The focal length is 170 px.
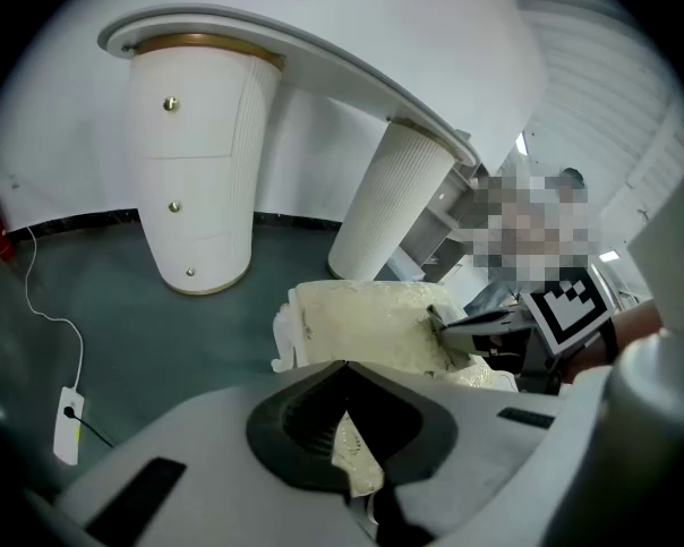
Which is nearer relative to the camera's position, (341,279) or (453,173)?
(341,279)

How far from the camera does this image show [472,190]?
1.284 metres

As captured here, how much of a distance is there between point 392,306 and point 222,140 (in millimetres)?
471

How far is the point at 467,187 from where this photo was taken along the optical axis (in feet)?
4.228

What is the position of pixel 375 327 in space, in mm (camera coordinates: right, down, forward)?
(41, 66, 200)

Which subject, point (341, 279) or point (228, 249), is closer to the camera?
point (228, 249)

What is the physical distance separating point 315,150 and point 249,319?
0.836 m

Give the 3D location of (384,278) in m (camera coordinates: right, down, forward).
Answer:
(0.264, 0.028, 1.042)

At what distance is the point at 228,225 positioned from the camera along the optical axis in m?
0.447

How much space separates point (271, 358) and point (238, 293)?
11.21 inches

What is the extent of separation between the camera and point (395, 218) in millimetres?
640

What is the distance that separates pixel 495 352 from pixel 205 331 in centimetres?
71.2

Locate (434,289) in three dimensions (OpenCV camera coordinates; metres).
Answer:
(0.189, 0.032, 0.324)

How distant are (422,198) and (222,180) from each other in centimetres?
65.4

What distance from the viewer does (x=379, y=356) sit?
0.573ft

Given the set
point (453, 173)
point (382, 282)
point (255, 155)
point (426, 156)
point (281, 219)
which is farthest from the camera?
point (453, 173)

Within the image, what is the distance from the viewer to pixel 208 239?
41.9cm

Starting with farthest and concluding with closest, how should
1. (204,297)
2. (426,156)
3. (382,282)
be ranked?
(204,297) > (426,156) > (382,282)

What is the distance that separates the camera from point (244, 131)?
30.0 cm

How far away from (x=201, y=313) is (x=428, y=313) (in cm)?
68.5

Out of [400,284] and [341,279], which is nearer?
[400,284]

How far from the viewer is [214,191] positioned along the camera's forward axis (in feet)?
1.130

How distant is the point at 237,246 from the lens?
539 mm
